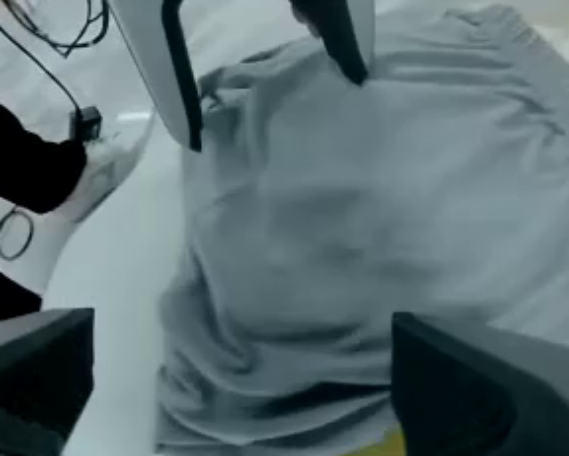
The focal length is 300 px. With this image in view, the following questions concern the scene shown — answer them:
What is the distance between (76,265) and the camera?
0.212m

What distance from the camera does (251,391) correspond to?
0.435 feet

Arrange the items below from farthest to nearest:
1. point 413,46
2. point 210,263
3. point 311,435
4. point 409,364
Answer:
point 413,46 > point 210,263 > point 311,435 > point 409,364

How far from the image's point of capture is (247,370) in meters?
0.138

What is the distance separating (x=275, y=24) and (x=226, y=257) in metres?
0.237

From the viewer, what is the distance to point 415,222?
0.142 meters

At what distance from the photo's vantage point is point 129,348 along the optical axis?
0.165 metres

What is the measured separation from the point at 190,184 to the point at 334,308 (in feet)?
0.402

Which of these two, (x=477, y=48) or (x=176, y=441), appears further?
(x=477, y=48)

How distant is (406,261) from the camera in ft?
0.449

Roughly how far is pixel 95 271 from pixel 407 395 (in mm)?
216

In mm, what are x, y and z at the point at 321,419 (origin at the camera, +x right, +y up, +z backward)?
(18, -84, -125)

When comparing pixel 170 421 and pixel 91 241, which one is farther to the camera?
pixel 91 241

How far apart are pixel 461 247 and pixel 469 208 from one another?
0.79 inches

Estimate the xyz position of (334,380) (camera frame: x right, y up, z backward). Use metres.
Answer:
(0.023, -0.065, -0.127)

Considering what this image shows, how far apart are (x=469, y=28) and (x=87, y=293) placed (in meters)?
0.359

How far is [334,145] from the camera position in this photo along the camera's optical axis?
0.173 meters

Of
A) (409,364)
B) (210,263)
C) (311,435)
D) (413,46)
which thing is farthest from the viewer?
(413,46)

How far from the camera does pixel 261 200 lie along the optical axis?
17.1 cm

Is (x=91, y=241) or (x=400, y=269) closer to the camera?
(x=400, y=269)

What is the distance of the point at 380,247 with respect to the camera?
0.467 feet

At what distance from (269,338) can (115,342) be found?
103 millimetres

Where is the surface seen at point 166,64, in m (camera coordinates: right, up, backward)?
(-0.055, 0.078, -0.121)
